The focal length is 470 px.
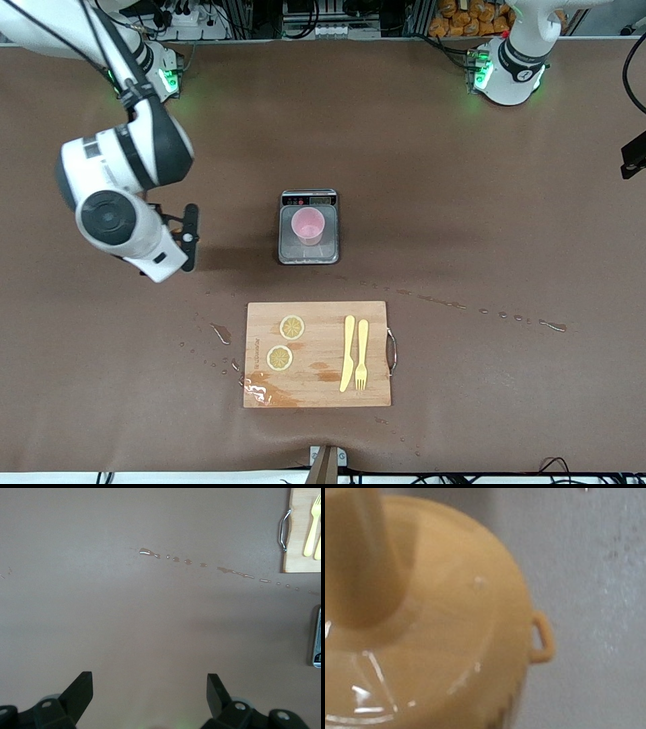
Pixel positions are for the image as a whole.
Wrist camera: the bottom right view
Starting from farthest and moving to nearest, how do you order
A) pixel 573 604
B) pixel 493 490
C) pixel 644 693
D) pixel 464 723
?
pixel 644 693, pixel 573 604, pixel 493 490, pixel 464 723

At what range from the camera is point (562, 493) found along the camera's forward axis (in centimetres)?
32.0

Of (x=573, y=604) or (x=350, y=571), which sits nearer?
(x=350, y=571)

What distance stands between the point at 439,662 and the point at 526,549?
0.269 meters

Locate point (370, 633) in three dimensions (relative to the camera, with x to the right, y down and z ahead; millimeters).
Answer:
(-20, 4, 83)

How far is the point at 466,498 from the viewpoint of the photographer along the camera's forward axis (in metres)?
0.332

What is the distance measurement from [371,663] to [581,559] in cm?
27.8

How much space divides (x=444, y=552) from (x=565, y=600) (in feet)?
0.886

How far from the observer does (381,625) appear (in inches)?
3.32

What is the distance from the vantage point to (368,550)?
3.30 inches

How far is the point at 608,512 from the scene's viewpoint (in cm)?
32.2

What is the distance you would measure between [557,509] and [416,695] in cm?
26.9

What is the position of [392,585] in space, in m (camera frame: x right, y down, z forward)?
(-0.017, -0.004, 0.086)

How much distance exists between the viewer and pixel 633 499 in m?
0.315

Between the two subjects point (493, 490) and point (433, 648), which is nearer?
point (433, 648)

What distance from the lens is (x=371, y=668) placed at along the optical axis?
0.079 metres

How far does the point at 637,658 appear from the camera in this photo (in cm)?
36.9
